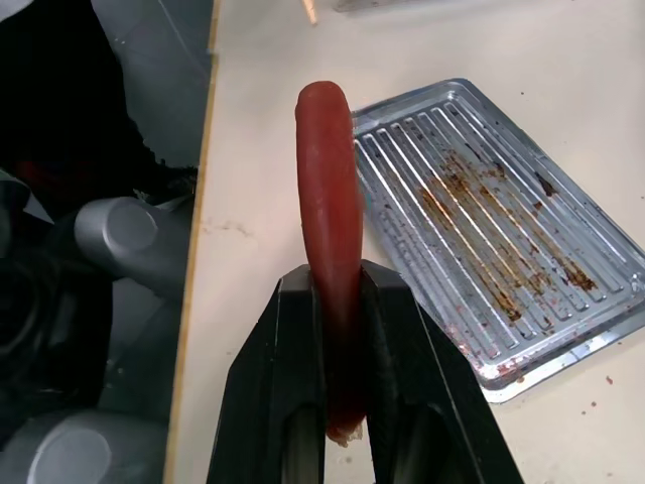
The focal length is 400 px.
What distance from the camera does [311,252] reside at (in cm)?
8.8

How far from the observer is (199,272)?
270 mm

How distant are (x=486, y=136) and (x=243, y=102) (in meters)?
0.205

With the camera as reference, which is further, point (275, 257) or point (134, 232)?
point (134, 232)

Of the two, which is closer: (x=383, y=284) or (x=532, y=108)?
(x=383, y=284)

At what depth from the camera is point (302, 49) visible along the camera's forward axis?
1.257 ft

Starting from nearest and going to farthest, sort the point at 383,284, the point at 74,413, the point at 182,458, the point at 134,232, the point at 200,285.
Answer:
1. the point at 383,284
2. the point at 182,458
3. the point at 200,285
4. the point at 74,413
5. the point at 134,232

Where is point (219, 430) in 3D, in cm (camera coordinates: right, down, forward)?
(-1.4, 2.7, 5.6)

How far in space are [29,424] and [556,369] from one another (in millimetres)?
400

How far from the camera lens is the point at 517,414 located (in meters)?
0.225

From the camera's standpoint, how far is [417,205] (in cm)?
28.5

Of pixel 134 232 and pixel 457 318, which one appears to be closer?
pixel 457 318

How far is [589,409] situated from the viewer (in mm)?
220

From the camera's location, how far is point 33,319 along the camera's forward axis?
0.330m

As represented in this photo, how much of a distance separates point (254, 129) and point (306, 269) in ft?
0.881

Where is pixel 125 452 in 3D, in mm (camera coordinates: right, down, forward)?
(-174, 192, 358)

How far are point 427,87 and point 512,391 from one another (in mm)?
239

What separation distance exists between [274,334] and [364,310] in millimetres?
20

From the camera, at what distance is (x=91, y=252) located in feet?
1.373

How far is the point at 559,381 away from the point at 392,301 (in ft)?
0.702

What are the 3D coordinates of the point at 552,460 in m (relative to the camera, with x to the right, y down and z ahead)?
(0.128, 0.118, 0.212)

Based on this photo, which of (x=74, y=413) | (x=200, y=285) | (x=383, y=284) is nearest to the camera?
(x=383, y=284)

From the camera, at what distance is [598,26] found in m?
0.346
